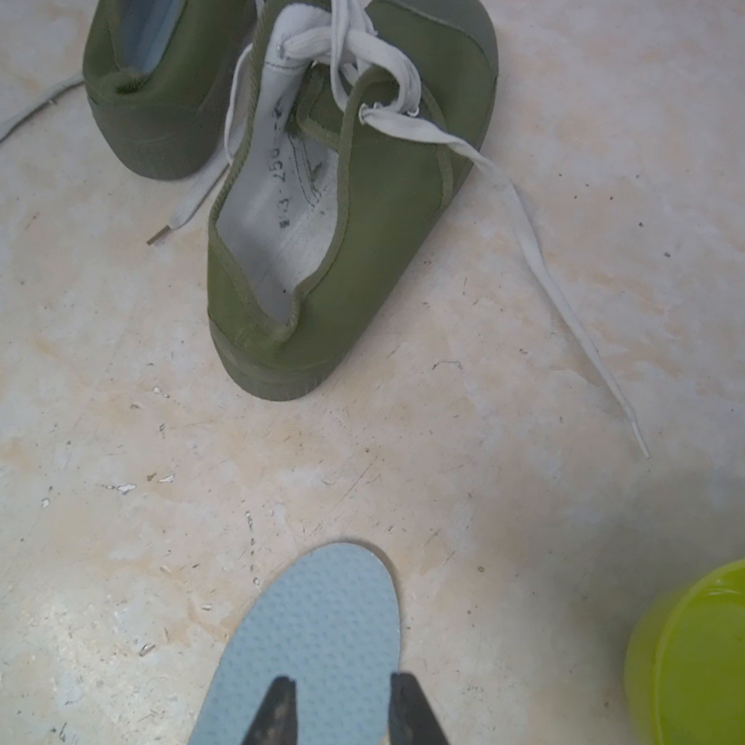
tool tip to the grey-blue insole at x=318, y=631, distance please
Use centimetres. Answer: 13.7 cm
